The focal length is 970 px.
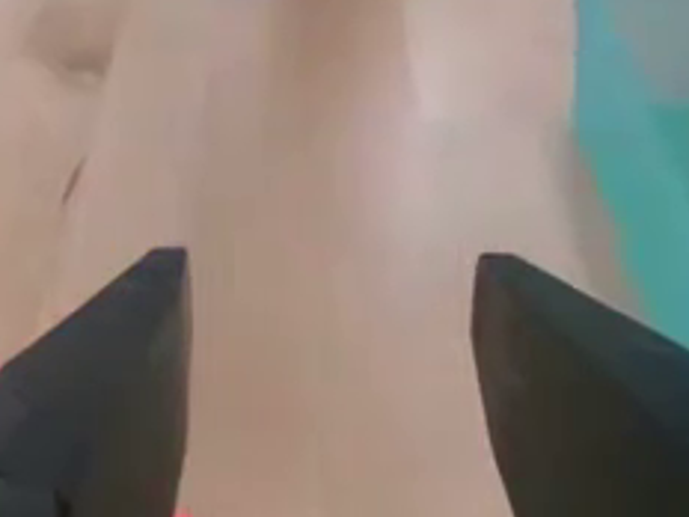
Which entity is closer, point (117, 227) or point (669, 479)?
point (669, 479)

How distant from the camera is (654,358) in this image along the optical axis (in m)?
0.083

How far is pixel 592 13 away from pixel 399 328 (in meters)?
0.144

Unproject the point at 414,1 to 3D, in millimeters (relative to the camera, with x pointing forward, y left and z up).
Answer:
(497, -35, 133)

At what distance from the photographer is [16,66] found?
0.452 metres

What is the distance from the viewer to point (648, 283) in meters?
0.337

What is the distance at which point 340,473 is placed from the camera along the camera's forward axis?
29.3cm

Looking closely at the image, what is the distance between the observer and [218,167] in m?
0.395

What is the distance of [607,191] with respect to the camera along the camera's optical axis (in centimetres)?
38.0

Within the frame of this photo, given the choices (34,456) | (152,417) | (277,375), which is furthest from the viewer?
(277,375)

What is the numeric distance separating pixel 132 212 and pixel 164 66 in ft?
0.352

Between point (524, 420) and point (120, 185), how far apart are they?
1.028ft

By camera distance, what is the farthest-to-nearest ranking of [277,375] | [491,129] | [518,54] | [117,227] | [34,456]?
[518,54] → [491,129] → [117,227] → [277,375] → [34,456]

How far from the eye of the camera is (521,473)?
9.8 cm

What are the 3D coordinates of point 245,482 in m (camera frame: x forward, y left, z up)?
(0.290, 0.030, -0.065)

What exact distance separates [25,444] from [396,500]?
23.5cm

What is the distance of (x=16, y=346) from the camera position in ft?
1.065

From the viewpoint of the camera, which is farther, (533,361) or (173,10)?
(173,10)

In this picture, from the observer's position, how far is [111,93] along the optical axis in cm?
43.5

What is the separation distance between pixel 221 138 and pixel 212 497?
0.174 meters

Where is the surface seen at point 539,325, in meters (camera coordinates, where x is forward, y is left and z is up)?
(0.091, -0.017, -0.006)

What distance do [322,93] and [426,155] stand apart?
6.3 cm
